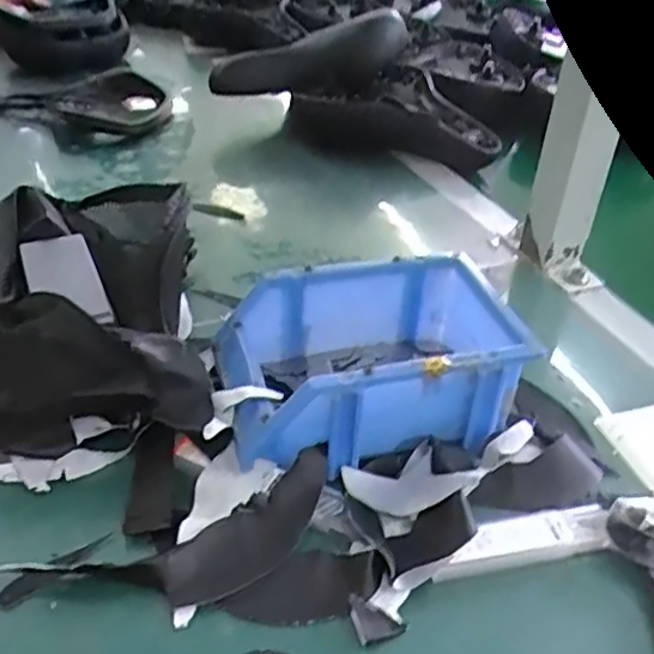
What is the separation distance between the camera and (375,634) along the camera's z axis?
0.34 metres

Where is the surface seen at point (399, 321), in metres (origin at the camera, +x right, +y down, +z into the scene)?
(0.053, -0.004, 0.515)

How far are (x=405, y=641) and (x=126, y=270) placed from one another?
1.591ft

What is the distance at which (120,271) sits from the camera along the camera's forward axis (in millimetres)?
697

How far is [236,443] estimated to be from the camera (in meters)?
0.41

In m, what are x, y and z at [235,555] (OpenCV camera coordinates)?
(-0.048, 0.120, 0.364)

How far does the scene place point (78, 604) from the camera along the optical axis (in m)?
0.35

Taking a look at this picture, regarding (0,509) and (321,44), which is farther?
(321,44)

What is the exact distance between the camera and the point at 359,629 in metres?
0.34

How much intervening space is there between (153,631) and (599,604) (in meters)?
0.22

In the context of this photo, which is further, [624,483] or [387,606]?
[624,483]

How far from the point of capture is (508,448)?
0.42 m

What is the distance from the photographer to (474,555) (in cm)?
36.9

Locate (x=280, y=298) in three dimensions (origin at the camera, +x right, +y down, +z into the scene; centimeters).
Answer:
(-3.1, -1.9, 47.3)

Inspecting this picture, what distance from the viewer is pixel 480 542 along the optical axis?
37.2 cm

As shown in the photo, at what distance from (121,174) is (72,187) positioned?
0.06 metres

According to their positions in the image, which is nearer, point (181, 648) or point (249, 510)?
point (181, 648)

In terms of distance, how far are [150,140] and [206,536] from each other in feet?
2.27

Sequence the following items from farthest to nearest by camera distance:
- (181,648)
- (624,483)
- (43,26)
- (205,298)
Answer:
(43,26), (205,298), (624,483), (181,648)

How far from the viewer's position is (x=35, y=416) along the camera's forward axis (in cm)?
41.2

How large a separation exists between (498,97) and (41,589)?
87.7cm

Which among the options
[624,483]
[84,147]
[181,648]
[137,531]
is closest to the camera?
[181,648]

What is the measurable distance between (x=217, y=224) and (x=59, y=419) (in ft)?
1.10
